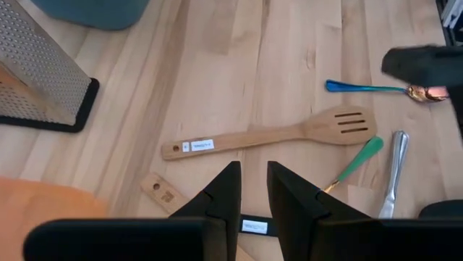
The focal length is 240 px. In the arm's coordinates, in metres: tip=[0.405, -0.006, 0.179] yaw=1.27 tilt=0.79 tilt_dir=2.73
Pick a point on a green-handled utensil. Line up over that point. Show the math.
Green-handled utensil: pixel (373, 146)
Going straight down, the gripper lands at: (226, 215)
Error right in the picture ≈ 0.208 m
Error up in the picture ≈ 0.094 m
Picture right, in the arm's axes = (cos(yaw), sin(yaw)) = (cos(1.27), sin(1.27)) = (0.296, 0.955)
Picture up, in the arm's axes = (-sin(yaw), cos(yaw)) = (-0.955, 0.296)
Move = error right * picture right + error up * picture up = 0.208 * (0.296, 0.955) + 0.094 * (-0.955, 0.296) = (-0.028, 0.226) m
Target = tip + move = (0.405, -0.006) + (-0.028, 0.226) = (0.377, 0.220) m
Distance to move = sqrt((-0.028)^2 + 0.226^2) = 0.228 m
Already lined up (within 0.02 m)? 0.228 >= 0.02, so no
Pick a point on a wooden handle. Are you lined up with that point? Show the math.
Wooden handle: pixel (189, 148)
Going straight down, the gripper lands at: (226, 215)
Error right in the picture ≈ -0.048 m
Error up in the picture ≈ 0.078 m
Picture right, in the arm's axes = (cos(yaw), sin(yaw)) = (cos(1.27), sin(1.27)) = (0.296, 0.955)
Picture up, in the arm's axes = (-sin(yaw), cos(yaw)) = (-0.955, 0.296)
Move = error right * picture right + error up * picture up = -0.048 * (0.296, 0.955) + 0.078 * (-0.955, 0.296) = (-0.089, -0.023) m
Target = tip + move = (0.405, -0.006) + (-0.089, -0.023) = (0.316, -0.029) m
Distance to move = sqrt((-0.089)^2 + (-0.023)^2) = 0.092 m
Lined up (within 0.02 m)? 0.092 >= 0.02, so no
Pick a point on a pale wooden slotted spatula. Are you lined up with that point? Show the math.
Pale wooden slotted spatula: pixel (343, 125)
Going straight down, the gripper lands at: (226, 215)
Error right in the picture ≈ 0.165 m
Error up in the picture ≈ 0.121 m
Picture right, in the arm's axes = (cos(yaw), sin(yaw)) = (cos(1.27), sin(1.27)) = (0.296, 0.955)
Picture up, in the arm's axes = (-sin(yaw), cos(yaw)) = (-0.955, 0.296)
Move = error right * picture right + error up * picture up = 0.165 * (0.296, 0.955) + 0.121 * (-0.955, 0.296) = (-0.067, 0.193) m
Target = tip + move = (0.405, -0.006) + (-0.067, 0.193) = (0.338, 0.187) m
Distance to move = sqrt((-0.067)^2 + 0.193^2) = 0.204 m
Lined up (within 0.02 m)? 0.204 >= 0.02, so no
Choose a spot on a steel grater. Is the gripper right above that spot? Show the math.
Steel grater: pixel (45, 84)
Going straight down, the gripper lands at: (226, 215)
Error right in the picture ≈ -0.187 m
Error up in the picture ≈ 0.114 m
Picture right, in the arm's axes = (cos(yaw), sin(yaw)) = (cos(1.27), sin(1.27)) = (0.296, 0.955)
Picture up, in the arm's axes = (-sin(yaw), cos(yaw)) = (-0.955, 0.296)
Move = error right * picture right + error up * picture up = -0.187 * (0.296, 0.955) + 0.114 * (-0.955, 0.296) = (-0.164, -0.145) m
Target = tip + move = (0.405, -0.006) + (-0.164, -0.145) = (0.241, -0.151) m
Distance to move = sqrt((-0.164)^2 + (-0.145)^2) = 0.219 m
Lined up (within 0.02 m)? 0.219 >= 0.02, so no
